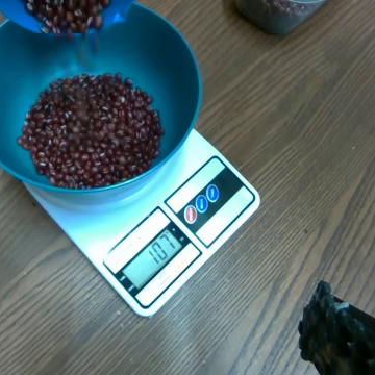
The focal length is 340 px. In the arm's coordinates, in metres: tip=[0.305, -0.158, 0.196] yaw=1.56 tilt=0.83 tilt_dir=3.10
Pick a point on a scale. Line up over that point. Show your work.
Scale: at (175, 245)
Spot straight below the gripper: (140, 315)
Offset right in the picture ≈ 0.029 m
Offset up in the picture ≈ 0.057 m
Picture right, in the arm's axes = (cos(yaw), sin(yaw)) = (cos(1.56), sin(1.56)) = (0.011, 1.000)
Picture up, in the arm's axes = (-sin(yaw), cos(yaw)) = (-1.000, 0.011)
Move = offset right · picture right + offset up · picture up = 0.029 · (0.011, 1.000) + 0.057 · (-1.000, 0.011) = (-0.057, 0.030) m
New position = tip + move = (0.305, -0.158) + (-0.057, 0.030) = (0.248, -0.128) m
Length of the move = √((-0.057)² + 0.030²) = 0.064 m
Lined up already (within 0.02 m)? 0.064 ≥ 0.02, so no
